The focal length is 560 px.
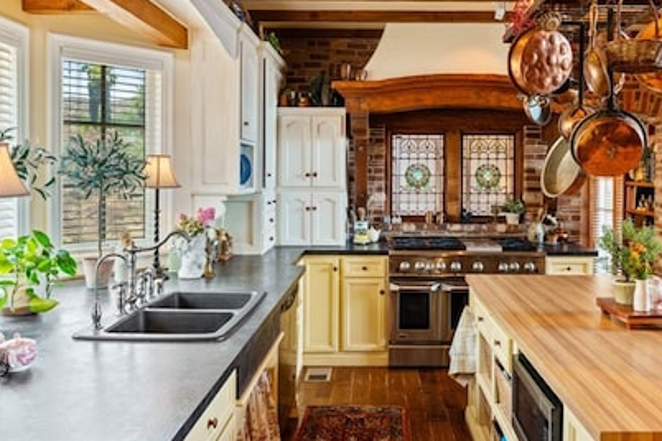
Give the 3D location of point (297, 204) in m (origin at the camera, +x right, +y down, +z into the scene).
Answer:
(-0.28, -0.14, 4.89)

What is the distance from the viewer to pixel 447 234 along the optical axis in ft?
17.4

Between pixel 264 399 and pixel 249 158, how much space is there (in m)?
1.98

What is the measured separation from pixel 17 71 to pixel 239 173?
1344 millimetres

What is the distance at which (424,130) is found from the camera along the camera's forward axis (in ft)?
17.7

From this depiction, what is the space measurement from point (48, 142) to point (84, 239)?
598 millimetres

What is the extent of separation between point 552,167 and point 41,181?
278 centimetres

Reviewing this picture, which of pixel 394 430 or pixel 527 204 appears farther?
pixel 527 204

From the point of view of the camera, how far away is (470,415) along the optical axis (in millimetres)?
3472

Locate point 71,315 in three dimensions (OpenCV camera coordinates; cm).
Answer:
(-113, 41, 265)

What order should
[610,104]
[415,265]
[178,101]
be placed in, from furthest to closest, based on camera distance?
1. [415,265]
2. [178,101]
3. [610,104]

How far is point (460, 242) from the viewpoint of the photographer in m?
4.93

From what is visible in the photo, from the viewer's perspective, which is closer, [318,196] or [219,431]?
[219,431]

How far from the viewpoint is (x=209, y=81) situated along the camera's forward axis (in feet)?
12.1

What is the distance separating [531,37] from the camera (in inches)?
84.7

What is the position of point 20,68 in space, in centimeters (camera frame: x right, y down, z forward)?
(-168, -84, 320)

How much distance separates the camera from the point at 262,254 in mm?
4461

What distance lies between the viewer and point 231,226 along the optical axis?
4.48 m

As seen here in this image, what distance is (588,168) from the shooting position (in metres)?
1.99

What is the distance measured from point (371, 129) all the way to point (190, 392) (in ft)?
13.2

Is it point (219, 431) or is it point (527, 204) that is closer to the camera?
point (219, 431)

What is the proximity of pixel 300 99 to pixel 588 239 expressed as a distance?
3.24m

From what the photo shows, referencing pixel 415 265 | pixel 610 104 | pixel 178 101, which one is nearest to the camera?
pixel 610 104
